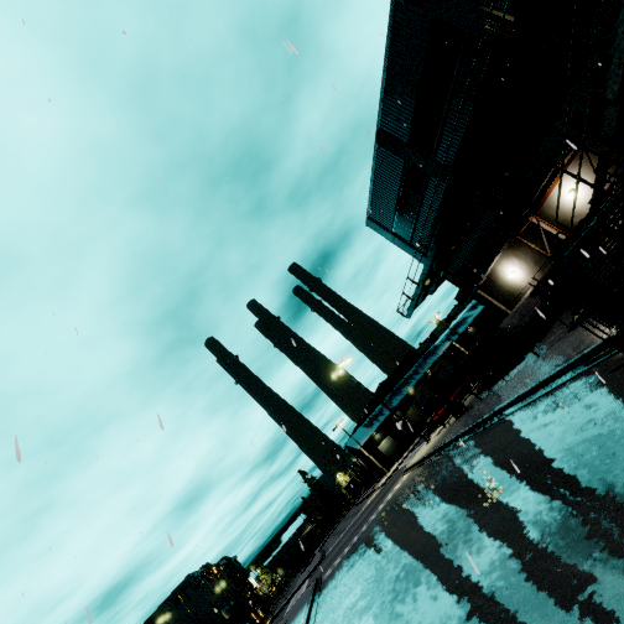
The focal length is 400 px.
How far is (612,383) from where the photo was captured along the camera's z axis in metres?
7.61

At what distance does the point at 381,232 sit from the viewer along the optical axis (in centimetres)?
3253

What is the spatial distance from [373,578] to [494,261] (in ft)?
63.6

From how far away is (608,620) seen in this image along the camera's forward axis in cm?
339

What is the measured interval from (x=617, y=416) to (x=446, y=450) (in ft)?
53.0

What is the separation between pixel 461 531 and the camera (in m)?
8.87

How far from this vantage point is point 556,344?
14.3m

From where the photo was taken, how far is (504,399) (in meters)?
15.4

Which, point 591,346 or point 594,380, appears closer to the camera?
point 594,380

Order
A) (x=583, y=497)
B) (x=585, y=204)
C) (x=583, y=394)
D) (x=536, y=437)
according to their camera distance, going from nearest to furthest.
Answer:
(x=583, y=497)
(x=583, y=394)
(x=536, y=437)
(x=585, y=204)

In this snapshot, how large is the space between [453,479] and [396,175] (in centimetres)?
2030

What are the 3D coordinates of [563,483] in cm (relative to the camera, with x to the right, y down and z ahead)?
(407, 276, 618)

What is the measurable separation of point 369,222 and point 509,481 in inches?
1051

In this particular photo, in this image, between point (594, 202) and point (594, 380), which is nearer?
point (594, 380)

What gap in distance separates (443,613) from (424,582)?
88.8 inches

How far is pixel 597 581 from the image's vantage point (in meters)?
3.89

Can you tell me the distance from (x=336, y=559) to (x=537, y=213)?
29654mm

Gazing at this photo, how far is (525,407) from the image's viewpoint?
12.5 m

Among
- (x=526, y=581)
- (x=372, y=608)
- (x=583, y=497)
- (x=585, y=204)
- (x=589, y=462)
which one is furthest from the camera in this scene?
(x=585, y=204)

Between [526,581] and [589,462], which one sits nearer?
[526,581]

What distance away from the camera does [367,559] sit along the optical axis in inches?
701

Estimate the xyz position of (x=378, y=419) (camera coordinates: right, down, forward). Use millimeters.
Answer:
(10818, 17303, 62821)

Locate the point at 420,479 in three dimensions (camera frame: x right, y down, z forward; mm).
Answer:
(6271, 9642, 22154)
